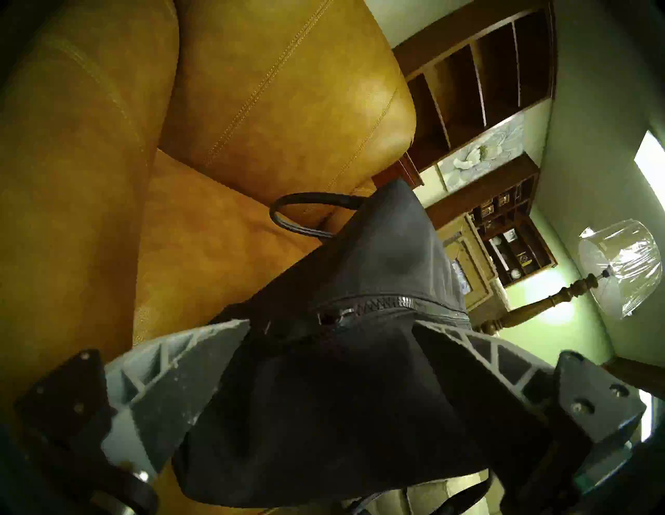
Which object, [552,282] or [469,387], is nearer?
[469,387]

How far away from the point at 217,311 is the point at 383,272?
23.3cm

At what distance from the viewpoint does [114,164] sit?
0.496ft

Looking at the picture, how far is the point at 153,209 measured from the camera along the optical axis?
11.81 inches

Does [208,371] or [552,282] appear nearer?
[208,371]

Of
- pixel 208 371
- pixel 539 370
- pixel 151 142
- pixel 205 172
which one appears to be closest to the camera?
pixel 539 370

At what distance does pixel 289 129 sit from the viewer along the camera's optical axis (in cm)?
48.6

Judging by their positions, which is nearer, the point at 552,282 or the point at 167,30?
the point at 167,30

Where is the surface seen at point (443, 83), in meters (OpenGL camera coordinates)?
(0.837, 1.285, -1.699)

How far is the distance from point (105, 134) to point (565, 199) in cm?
457.3

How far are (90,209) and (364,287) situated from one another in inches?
6.49

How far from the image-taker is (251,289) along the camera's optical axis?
0.358 meters

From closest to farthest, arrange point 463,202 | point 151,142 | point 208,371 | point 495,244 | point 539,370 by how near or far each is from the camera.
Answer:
point 539,370 < point 208,371 < point 151,142 < point 463,202 < point 495,244

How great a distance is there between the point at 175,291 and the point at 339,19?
0.546 meters

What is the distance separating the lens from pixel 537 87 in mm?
1622

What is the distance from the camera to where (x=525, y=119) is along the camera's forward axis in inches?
89.68

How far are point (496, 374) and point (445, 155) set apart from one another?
7.612 feet

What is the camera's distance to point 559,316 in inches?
140.84

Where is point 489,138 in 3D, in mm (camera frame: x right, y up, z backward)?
(1655, 1225, -2406)

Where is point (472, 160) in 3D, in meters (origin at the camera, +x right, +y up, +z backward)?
(1.600, 1.078, -2.691)

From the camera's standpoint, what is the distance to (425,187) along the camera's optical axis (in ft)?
9.798

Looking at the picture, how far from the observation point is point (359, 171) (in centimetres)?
68.8

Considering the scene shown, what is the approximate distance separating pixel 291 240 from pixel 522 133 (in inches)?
126.76
